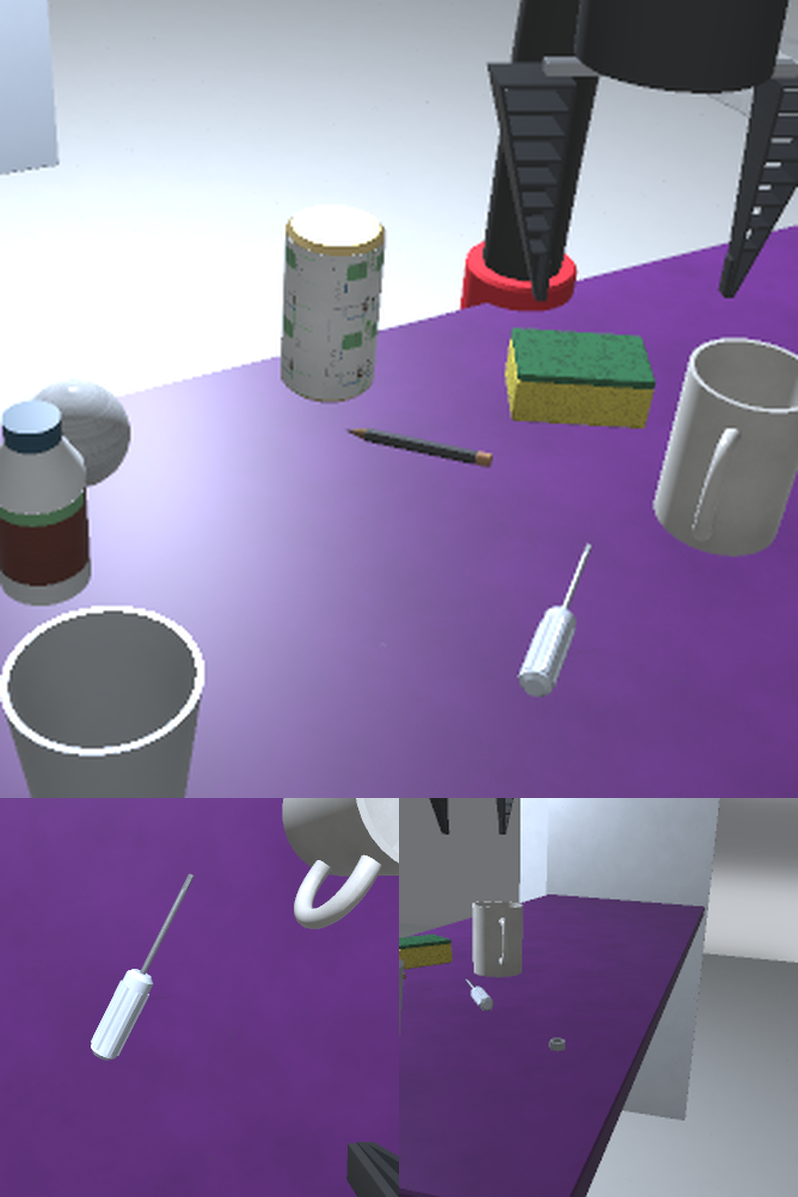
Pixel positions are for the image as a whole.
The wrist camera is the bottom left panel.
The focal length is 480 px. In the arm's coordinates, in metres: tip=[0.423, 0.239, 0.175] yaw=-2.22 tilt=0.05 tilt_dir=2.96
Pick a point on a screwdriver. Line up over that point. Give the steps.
Screwdriver: at (129, 997)
Going straight down, the gripper lands at: (147, 969)
Error right in the picture ≈ -0.011 m
Error up in the picture ≈ -0.016 m
Picture right, in the arm's axes = (cos(yaw), sin(yaw)) = (cos(-2.22), sin(-2.22)) = (-0.605, -0.797)
Picture up, in the arm's axes = (-sin(yaw), cos(yaw)) = (0.797, -0.605)
Move = error right × picture right + error up × picture up = -0.011 × (-0.605, -0.797) + (-0.016) × (0.797, -0.605) = (-0.006, 0.018) m
New position = tip + move = (0.423, 0.239) + (-0.006, 0.018) = (0.417, 0.257) m
Length of the move = √((-0.006)² + 0.018²) = 0.019 m
Lined up before moving (within 0.02 m)? 0.019 < 0.02, so yes
